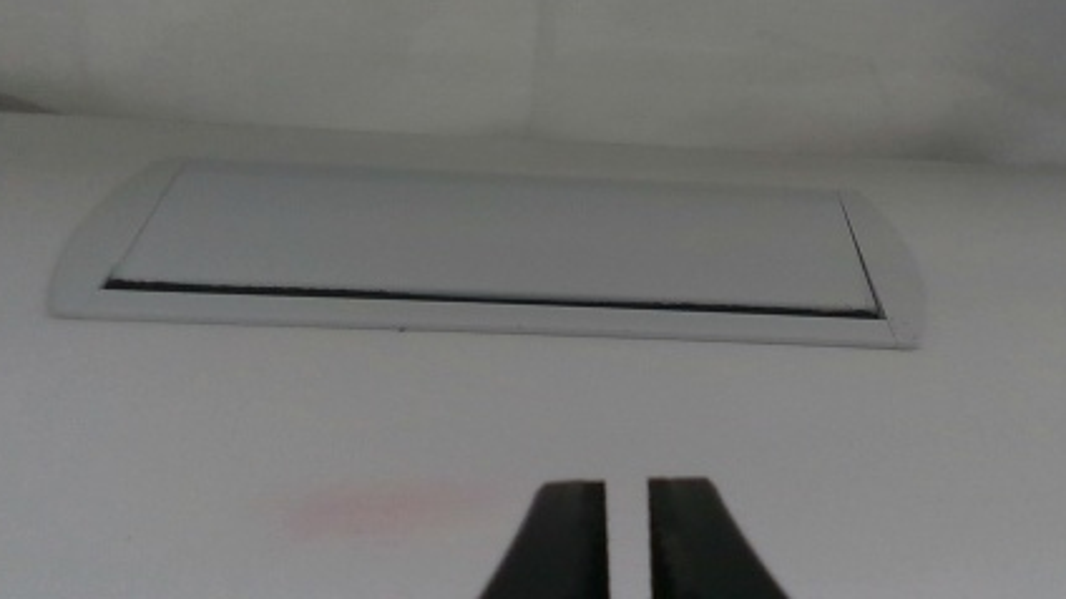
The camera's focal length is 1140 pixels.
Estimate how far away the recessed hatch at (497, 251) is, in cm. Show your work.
Actual span ≈ 34.3 cm
Edges: (74, 236), (910, 267)
Span in the image = sqrt((910 - 74)^2 + (267 - 236)^2) = 837 px
Distance from the camera = focal length * actual span / span in the image = 1140 * 34.3 / 837 = 46.7 cm
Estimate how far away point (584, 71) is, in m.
0.55
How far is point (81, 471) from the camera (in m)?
0.35
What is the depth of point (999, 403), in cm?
41.2
